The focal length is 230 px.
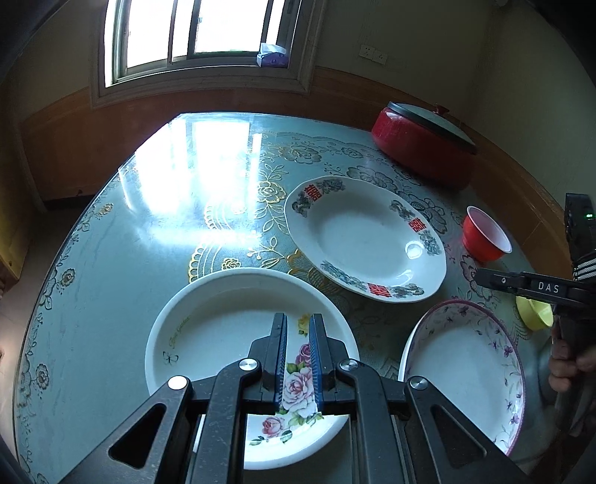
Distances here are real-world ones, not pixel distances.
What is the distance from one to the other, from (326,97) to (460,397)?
1.375 metres

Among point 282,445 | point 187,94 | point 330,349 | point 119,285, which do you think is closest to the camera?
point 330,349

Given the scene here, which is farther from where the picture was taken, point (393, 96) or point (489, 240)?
point (393, 96)

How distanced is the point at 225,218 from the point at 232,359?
0.569 feet

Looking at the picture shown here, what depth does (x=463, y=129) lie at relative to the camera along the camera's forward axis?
1111 millimetres

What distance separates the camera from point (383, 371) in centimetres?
17.9

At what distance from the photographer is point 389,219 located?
0.973ft

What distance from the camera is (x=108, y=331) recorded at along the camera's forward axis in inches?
5.93

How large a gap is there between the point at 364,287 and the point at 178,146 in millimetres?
453

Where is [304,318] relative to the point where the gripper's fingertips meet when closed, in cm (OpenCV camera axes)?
(0.7, 1.5, 5.8)

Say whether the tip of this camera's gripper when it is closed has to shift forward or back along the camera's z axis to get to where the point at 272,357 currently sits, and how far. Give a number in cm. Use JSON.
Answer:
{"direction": "back", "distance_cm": 5.0}

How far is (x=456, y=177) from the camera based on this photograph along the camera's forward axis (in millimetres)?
457

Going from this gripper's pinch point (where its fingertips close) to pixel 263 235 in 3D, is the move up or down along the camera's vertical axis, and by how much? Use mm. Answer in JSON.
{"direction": "up", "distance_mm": 63}

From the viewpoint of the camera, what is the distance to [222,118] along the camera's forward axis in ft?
1.775

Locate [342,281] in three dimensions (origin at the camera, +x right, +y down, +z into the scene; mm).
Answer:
(38, 19, 188)

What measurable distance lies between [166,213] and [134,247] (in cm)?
6.5

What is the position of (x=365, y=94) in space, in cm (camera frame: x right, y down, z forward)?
(40.1, -95.4, 102.9)

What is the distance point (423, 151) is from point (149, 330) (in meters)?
0.605

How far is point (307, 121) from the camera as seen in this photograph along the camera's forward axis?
0.616 m

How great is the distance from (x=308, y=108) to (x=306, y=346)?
1.302 meters

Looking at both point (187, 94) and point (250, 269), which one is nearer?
point (250, 269)

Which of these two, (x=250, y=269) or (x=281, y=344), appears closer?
(x=281, y=344)

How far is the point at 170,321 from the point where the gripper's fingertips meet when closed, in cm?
9.8

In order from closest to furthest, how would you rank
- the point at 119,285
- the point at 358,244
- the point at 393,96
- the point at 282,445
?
the point at 282,445 → the point at 119,285 → the point at 358,244 → the point at 393,96

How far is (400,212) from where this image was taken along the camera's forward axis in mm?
294

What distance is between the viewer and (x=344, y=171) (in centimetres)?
41.1

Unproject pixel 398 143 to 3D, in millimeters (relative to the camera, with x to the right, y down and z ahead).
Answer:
(250, -284, 468)
